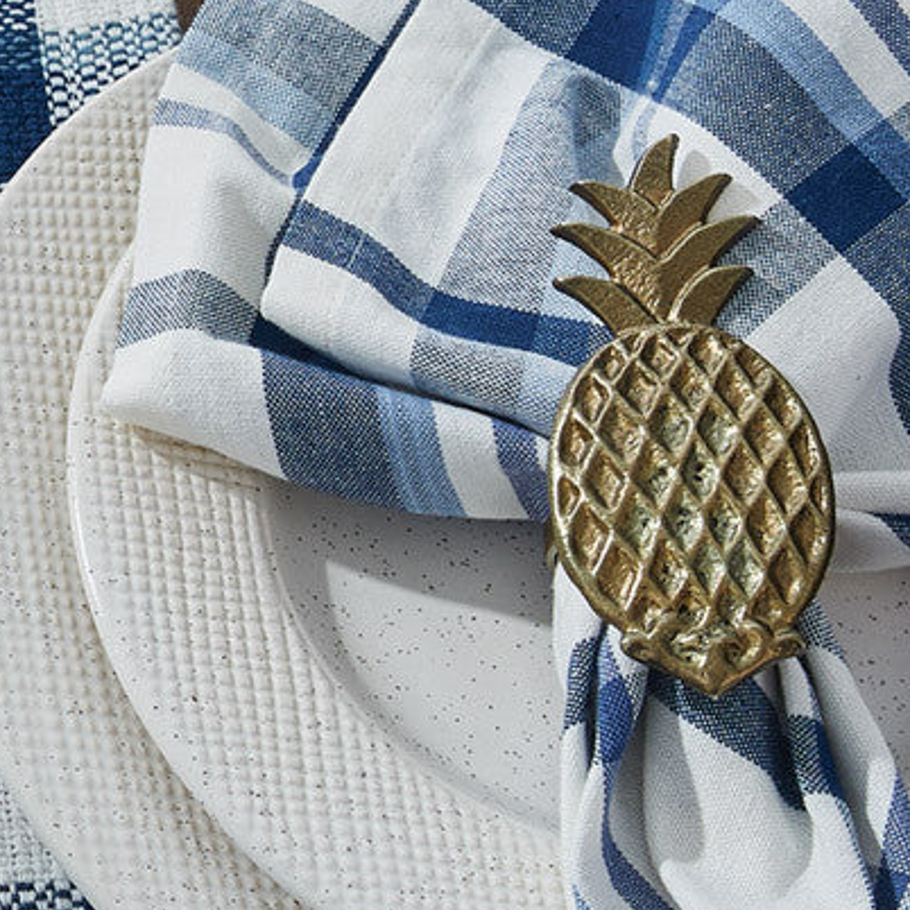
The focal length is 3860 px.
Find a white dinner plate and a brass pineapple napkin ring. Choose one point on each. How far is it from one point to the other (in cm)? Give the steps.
White dinner plate: pixel (458, 707), depth ≈ 74.1 cm
Brass pineapple napkin ring: pixel (680, 442), depth ≈ 71.3 cm
Gap in the image plane ≈ 6.3 cm
Depth gap = 74.1 − 71.3 = 2.8 cm
Distance = √(gap in the image plane² + depth gap²) = √(6.3² + 2.8²) = 6.9 cm
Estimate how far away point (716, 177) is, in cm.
74.0
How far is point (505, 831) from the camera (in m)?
0.72
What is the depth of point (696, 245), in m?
0.74
